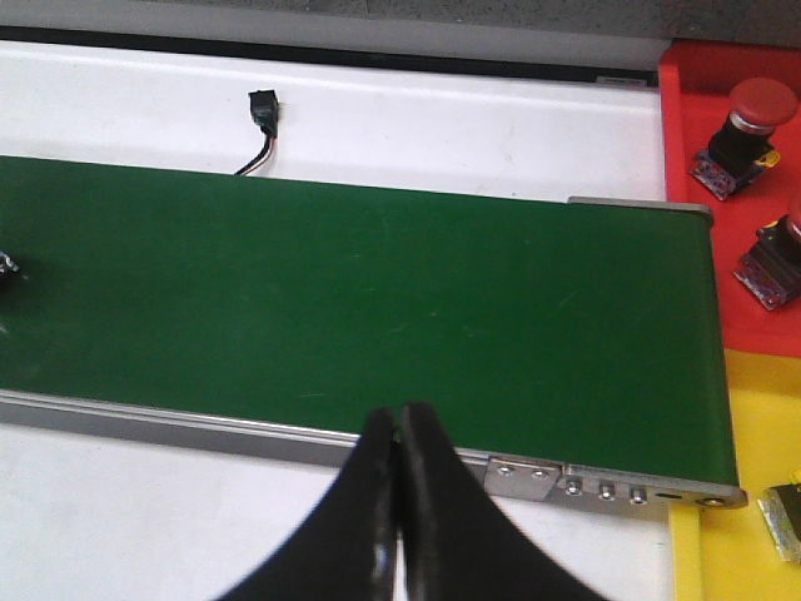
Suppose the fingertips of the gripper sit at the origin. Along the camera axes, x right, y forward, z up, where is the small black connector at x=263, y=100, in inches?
-4.2, 14.4, 6.9
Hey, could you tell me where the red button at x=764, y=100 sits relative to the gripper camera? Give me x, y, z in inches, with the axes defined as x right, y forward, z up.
8.5, 14.4, 4.3
